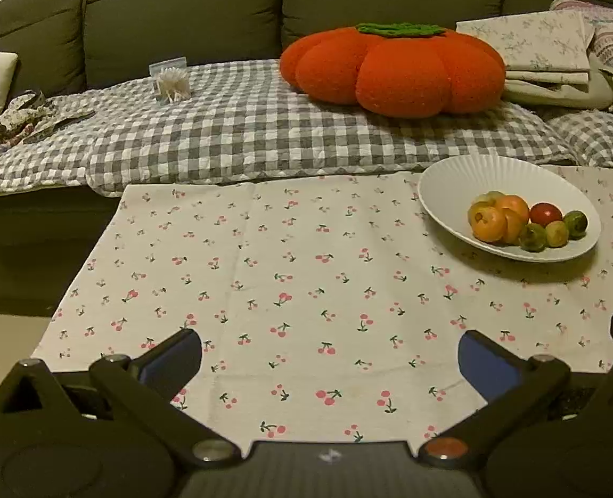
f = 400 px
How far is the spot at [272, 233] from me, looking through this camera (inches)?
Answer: roughly 17.0 in
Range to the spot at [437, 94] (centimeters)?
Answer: roughly 47.7 cm
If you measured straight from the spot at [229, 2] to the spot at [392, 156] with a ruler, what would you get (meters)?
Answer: roughly 0.689 m
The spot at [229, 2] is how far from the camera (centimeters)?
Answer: roughly 85.6 cm
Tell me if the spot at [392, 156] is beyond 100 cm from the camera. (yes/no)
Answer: no
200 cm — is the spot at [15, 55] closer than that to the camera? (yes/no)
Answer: yes
